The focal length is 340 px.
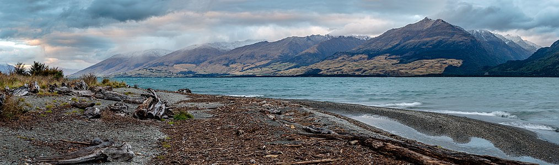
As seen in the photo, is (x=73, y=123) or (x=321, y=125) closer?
(x=73, y=123)

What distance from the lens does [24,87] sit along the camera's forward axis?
19.3m

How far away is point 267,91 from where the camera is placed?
250ft

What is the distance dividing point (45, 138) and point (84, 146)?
133 centimetres

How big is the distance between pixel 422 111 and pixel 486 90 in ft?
183

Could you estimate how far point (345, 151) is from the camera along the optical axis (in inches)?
381

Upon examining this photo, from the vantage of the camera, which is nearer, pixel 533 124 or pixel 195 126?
pixel 195 126

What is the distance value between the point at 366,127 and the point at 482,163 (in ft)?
33.5

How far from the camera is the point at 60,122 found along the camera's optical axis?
12273 mm

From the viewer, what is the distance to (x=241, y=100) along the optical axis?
2900 cm

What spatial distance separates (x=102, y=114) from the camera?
1463 cm

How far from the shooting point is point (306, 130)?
13.6m

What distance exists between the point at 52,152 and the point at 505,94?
6987cm

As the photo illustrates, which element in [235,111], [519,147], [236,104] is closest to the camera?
[519,147]

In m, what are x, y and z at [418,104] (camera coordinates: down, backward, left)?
(2.66, -41.41, -16.99)

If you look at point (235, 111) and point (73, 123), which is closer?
point (73, 123)

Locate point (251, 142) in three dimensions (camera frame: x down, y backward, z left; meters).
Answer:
(1.99, -11.20, 0.94)

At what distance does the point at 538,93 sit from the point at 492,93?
295 inches

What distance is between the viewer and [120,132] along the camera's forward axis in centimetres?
1218

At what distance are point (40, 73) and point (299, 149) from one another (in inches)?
1362

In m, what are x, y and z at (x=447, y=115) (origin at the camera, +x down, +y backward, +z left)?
(2.71, -27.59, -13.70)

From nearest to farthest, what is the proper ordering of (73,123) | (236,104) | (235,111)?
(73,123) < (235,111) < (236,104)

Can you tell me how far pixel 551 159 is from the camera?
13578 mm
